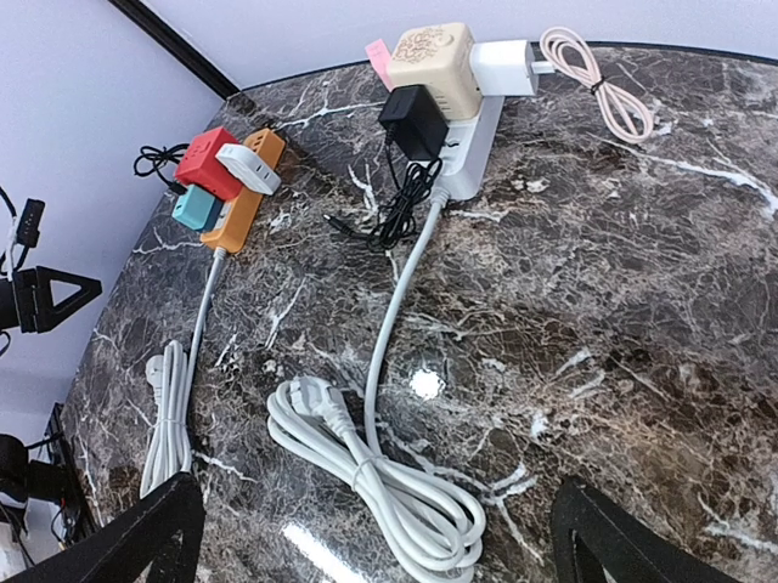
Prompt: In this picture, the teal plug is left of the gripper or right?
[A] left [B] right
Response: A

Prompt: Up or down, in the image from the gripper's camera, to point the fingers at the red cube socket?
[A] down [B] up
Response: B

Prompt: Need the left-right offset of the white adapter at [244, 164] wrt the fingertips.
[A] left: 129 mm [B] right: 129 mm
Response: A

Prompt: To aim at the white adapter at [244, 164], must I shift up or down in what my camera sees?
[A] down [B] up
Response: B

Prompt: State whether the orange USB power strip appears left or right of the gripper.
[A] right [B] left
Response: B

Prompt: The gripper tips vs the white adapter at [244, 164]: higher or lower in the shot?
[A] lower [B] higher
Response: A

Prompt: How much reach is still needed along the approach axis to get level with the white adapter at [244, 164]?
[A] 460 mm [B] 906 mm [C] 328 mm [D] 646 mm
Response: C

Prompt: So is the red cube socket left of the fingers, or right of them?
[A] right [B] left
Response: B

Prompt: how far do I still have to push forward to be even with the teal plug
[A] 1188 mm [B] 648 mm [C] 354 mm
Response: C

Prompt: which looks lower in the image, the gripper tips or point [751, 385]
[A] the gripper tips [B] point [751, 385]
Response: A

